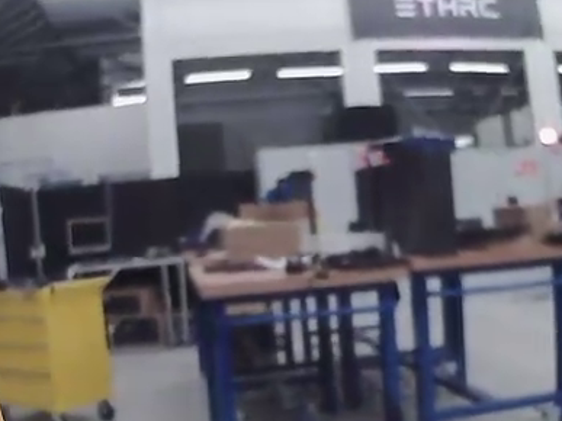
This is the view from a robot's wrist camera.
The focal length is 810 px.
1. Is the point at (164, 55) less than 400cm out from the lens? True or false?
False.
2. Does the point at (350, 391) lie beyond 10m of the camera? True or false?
False.
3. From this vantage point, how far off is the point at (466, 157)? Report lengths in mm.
7200mm.
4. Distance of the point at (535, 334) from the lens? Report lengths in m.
Approximately 6.458m.
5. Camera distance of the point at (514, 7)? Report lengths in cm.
Roughly 771.6cm from the viewpoint.
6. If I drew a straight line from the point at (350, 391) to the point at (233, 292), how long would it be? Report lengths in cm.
Roughly 187.5cm.
